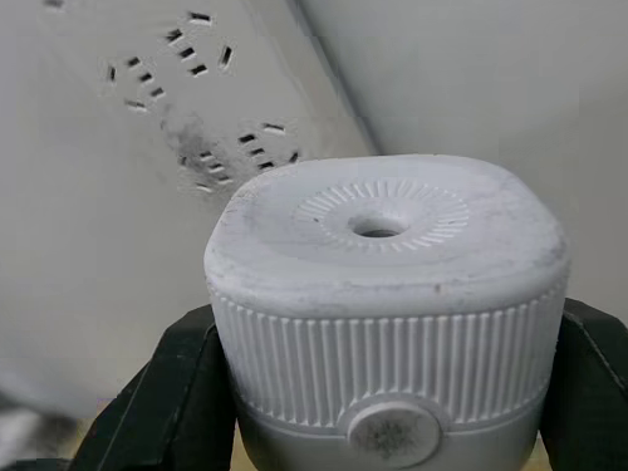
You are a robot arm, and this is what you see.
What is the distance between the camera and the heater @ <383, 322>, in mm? about 61mm
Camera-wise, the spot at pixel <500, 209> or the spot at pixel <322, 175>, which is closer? the spot at pixel <500, 209>
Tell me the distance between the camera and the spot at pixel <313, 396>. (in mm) about 68mm
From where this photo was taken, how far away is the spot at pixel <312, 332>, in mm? about 63mm
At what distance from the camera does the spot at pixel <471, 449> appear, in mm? about 71mm
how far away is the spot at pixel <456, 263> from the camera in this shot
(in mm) about 64mm
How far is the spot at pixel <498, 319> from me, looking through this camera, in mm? about 61mm
